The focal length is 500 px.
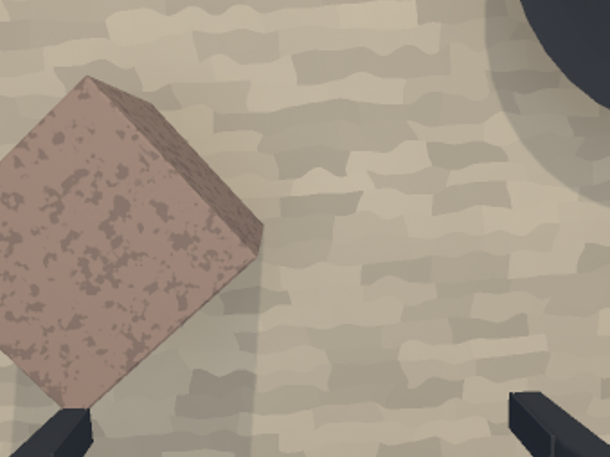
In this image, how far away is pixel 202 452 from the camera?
21.7cm

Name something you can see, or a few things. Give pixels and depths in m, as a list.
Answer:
- box (90, 243): 0.133 m

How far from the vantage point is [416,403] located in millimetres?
219

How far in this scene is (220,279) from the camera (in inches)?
5.38

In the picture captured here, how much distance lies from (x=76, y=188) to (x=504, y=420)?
19.7 cm

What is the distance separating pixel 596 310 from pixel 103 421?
216 mm

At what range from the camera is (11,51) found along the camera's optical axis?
19.0 cm

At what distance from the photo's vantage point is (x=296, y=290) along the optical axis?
0.209 meters

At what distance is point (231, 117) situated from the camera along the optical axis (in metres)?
0.198

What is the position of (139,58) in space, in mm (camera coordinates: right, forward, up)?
(-65, 193, 66)

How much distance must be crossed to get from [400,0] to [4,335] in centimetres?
17.8

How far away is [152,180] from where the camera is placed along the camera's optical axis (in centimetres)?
13.2

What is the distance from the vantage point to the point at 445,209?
20.8cm

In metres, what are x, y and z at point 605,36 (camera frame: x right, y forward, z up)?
(0.110, 0.192, 0.070)
